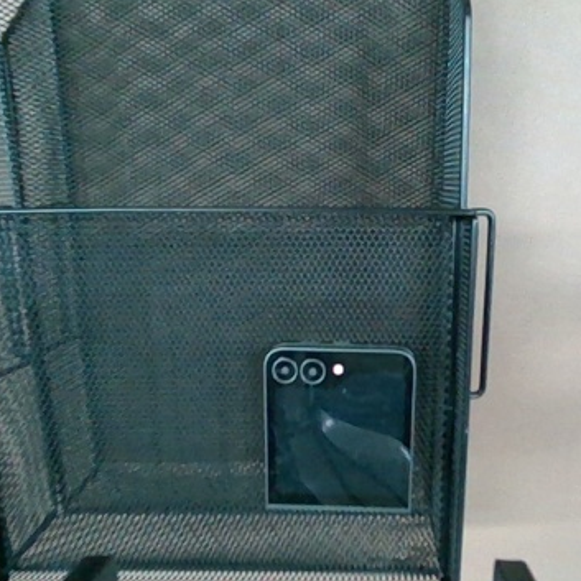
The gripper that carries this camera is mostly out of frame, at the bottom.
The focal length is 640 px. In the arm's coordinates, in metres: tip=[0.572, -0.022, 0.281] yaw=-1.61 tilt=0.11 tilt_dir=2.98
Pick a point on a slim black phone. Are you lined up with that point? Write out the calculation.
Slim black phone: at (339, 402)
Where the gripper would land: (330, 403)
Error right in the picture ≈ 0.005 m
Error up in the picture ≈ 0.000 m
Picture right, in the arm's axes = (cos(yaw), sin(yaw)) = (cos(-1.61), sin(-1.61)) = (-0.039, -0.999)
Picture up, in the arm's axes = (-sin(yaw), cos(yaw)) = (0.999, -0.039)
Move = error right × picture right + error up × picture up = 0.005 × (-0.039, -0.999) + 0.000 × (0.999, -0.039) = (0.000, -0.005) m
Goal = tip + move = (0.572, -0.022) + (0.000, -0.005) = (0.572, -0.027) m
Length of the move = √(0.000² + (-0.005)²) = 0.005 m
Lined up (within 0.02 m)? 0.005 < 0.02, so yes
